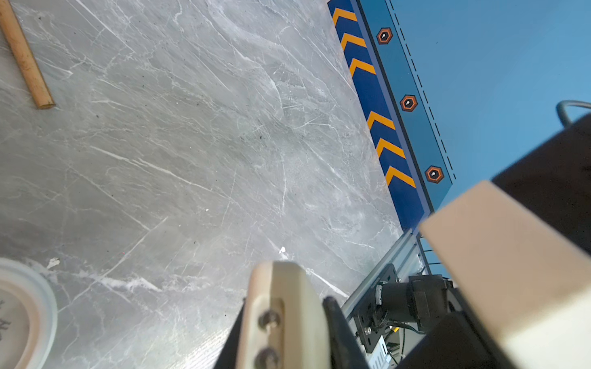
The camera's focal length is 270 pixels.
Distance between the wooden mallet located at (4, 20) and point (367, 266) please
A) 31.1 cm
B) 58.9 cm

B)

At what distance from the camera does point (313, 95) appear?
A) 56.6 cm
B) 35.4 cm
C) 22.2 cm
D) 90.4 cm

A)

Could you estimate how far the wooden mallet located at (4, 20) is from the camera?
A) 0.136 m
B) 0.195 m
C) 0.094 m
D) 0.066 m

B)

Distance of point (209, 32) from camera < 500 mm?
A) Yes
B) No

A)

